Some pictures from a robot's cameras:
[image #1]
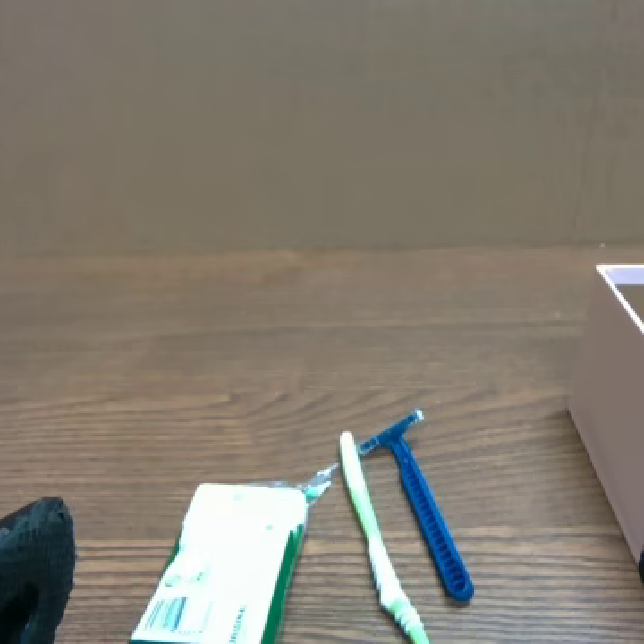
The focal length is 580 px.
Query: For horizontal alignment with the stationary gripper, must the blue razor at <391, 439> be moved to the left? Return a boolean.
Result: true
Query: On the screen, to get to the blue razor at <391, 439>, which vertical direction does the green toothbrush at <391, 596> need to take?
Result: up
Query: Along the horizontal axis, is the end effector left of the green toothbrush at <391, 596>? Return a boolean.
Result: true
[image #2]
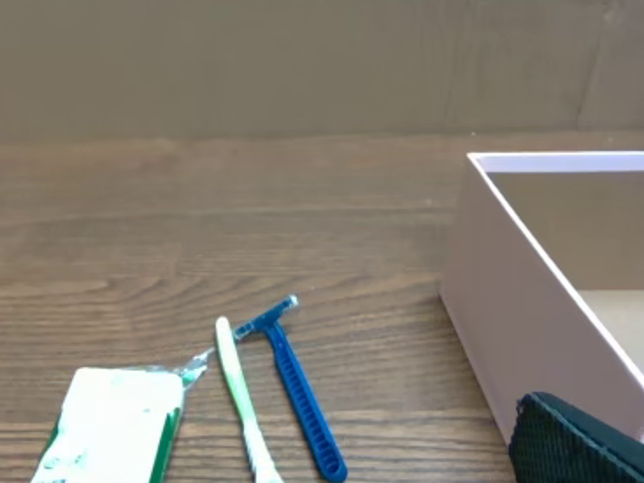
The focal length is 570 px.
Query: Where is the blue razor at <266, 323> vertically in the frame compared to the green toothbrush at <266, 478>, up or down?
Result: up
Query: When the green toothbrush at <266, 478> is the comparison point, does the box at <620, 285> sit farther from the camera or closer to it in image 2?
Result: farther
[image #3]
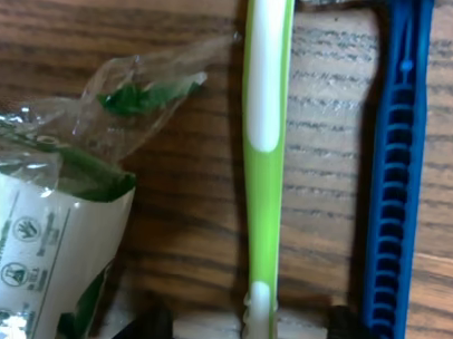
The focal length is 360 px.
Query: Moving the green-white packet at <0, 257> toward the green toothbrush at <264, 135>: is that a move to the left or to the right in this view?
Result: right
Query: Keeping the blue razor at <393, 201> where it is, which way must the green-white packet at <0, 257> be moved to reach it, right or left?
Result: right
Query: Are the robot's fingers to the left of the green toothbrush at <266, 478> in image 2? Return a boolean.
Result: true
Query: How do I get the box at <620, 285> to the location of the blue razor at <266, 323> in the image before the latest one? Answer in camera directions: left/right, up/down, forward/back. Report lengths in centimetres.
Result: left by 23.8 centimetres; down by 1.9 centimetres; back by 2.8 centimetres
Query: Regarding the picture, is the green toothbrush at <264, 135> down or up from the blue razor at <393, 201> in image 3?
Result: up
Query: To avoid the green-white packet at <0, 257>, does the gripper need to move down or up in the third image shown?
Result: down
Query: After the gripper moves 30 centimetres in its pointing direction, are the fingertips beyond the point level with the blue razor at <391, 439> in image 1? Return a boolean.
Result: true
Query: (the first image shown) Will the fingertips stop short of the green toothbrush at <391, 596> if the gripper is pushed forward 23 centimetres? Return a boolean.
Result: false
